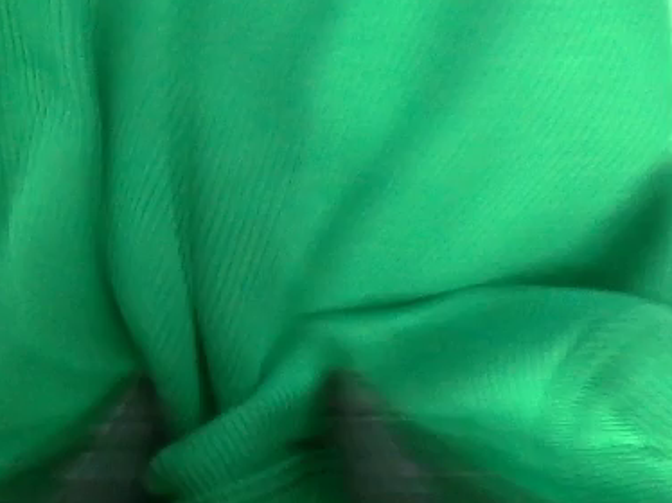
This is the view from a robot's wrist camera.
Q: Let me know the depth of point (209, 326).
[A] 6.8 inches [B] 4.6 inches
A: [B] 4.6 inches
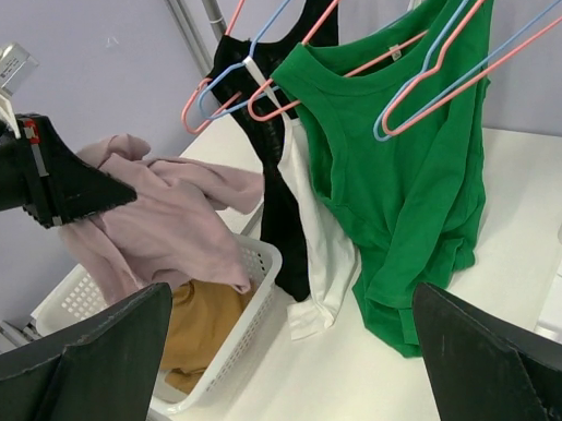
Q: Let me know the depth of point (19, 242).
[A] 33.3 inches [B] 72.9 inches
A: [A] 33.3 inches
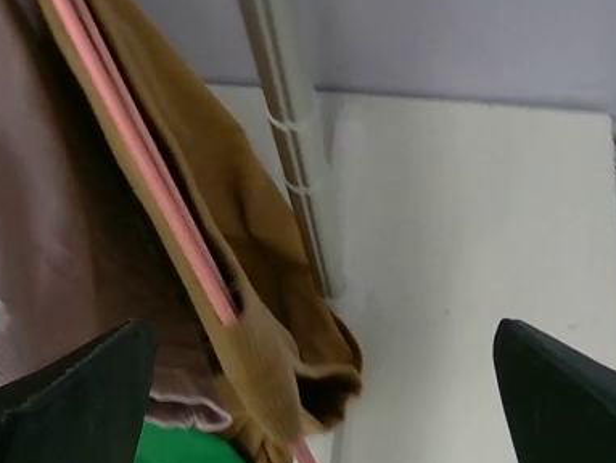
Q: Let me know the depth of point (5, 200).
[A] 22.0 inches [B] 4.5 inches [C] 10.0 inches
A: [C] 10.0 inches
